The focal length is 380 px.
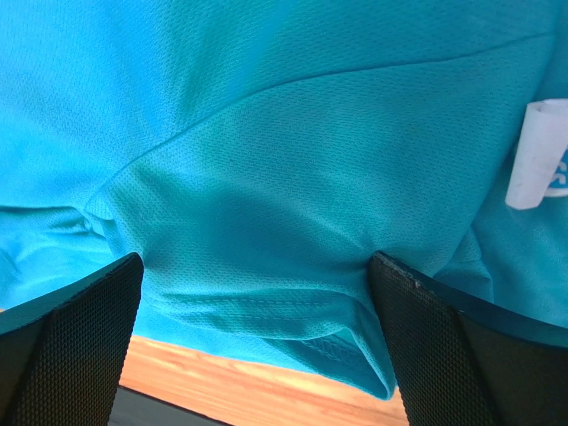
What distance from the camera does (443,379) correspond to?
0.093m

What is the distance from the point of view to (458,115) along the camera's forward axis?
0.379 feet

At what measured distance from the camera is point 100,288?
106 mm

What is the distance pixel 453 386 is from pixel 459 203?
0.199ft

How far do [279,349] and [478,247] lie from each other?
0.296 ft

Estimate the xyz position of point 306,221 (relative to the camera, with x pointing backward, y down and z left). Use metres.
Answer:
(-0.146, 0.003, -0.008)

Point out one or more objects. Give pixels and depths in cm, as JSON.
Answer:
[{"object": "white neck label", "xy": [548, 155], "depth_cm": 11.1}]

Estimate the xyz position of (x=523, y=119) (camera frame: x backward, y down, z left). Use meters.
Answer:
(-0.114, -0.027, -0.069)

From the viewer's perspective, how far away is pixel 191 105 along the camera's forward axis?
13.6 centimetres

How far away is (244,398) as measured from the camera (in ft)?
0.821

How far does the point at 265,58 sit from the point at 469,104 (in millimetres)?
63

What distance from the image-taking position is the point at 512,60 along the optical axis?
0.106 metres

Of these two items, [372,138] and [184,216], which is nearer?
[372,138]

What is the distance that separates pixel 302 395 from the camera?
8.80 inches

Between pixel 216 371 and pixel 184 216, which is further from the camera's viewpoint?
pixel 216 371

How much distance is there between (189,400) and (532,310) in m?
0.240

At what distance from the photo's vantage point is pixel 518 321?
0.083 meters

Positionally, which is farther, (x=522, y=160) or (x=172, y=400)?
(x=172, y=400)
